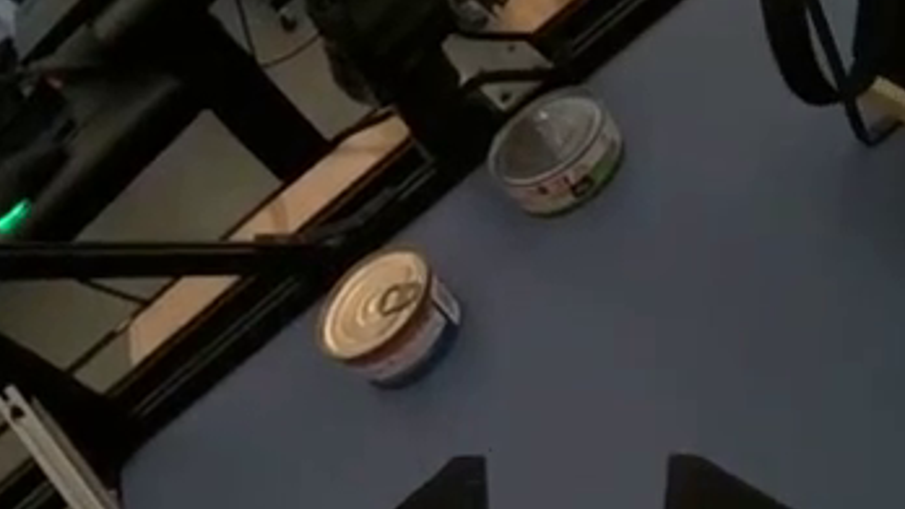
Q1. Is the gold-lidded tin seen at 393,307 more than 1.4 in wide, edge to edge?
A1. Yep.

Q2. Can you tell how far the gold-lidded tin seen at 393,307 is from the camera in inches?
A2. ~20.4 in.

